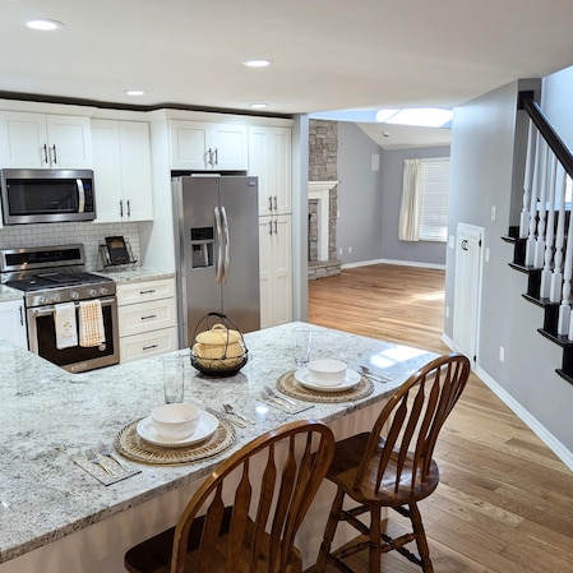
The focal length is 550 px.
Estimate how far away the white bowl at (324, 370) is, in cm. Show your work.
Edges: (307, 371), (346, 371)
Physical size ≈ 14.4 cm
Size in pixels = 346 − 307 = 39 px
Depth = focal length × physical size / size in pixels = 550 × 14.4 / 39 = 203.1 cm
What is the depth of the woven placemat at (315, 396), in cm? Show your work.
Edges: (276, 384), (372, 392)
Physical size ≈ 35.1 cm
Size in pixels = √((372 − 276)² + (392 − 384)²) = 96 px
Depth = focal length × physical size / size in pixels = 550 × 35.1 / 96 = 201.1 cm
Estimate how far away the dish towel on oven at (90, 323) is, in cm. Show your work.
Edges: (89, 300), (92, 347)
Physical size ≈ 36.1 cm
Size in pixels = √((92 − 89)² + (347 − 300)²) = 47 px
Depth = focal length × physical size / size in pixels = 550 × 36.1 / 47 = 422.4 cm
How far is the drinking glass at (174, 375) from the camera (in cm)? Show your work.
Edges: (174, 354), (174, 403)
Physical size ≈ 16.4 cm
Size in pixels = 403 − 354 = 49 px
Depth = focal length × physical size / size in pixels = 550 × 16.4 / 49 = 184.1 cm
